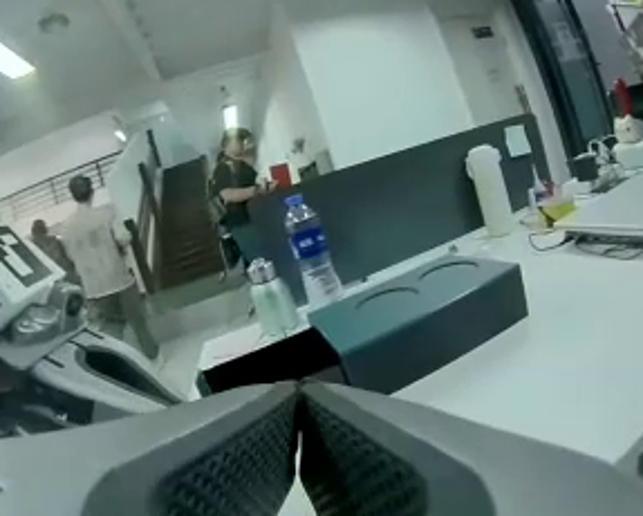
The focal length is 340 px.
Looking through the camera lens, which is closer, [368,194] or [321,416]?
[321,416]

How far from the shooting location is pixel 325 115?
8.531 feet

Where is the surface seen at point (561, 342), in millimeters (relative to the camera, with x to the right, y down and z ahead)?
(249, 93, 317)

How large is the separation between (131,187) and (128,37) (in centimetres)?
219.6

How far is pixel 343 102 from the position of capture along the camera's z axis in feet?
8.587

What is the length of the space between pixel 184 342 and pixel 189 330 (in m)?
0.307

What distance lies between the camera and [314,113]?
2664 mm

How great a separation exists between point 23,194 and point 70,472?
4.507 m

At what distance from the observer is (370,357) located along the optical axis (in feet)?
1.100

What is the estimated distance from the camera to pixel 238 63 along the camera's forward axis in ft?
11.175

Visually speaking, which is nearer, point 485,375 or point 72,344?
point 72,344

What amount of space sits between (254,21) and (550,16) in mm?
3334

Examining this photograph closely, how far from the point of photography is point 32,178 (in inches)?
120.56

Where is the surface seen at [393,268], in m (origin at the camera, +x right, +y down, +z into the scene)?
(0.157, 0.024, 0.741)

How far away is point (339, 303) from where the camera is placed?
46.5 centimetres

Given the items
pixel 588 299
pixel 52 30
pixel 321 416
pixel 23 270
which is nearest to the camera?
pixel 321 416

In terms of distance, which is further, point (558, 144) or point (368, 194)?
point (558, 144)

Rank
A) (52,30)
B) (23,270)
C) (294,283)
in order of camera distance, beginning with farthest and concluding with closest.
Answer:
(52,30), (294,283), (23,270)

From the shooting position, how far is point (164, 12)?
2203 mm

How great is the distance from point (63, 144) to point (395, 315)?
4.291 m

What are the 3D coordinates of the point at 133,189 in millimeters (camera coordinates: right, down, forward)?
(-2422, -838, 3933)

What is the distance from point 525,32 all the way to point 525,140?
3619 mm

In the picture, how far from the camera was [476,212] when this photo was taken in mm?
786
